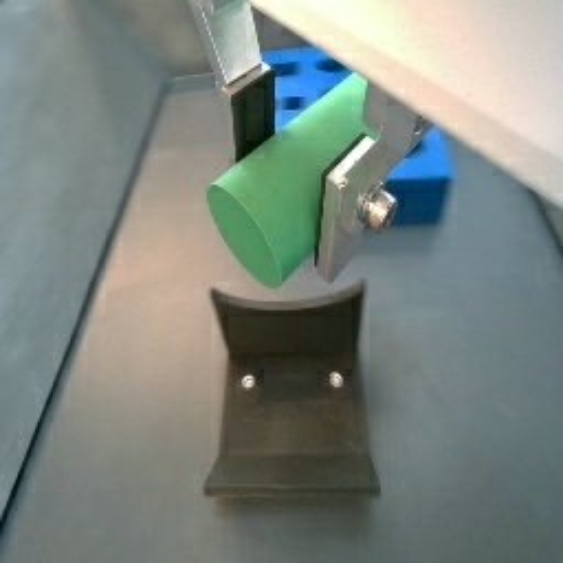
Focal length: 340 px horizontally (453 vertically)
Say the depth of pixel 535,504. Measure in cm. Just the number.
24.4
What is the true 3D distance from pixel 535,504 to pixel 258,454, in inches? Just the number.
8.0
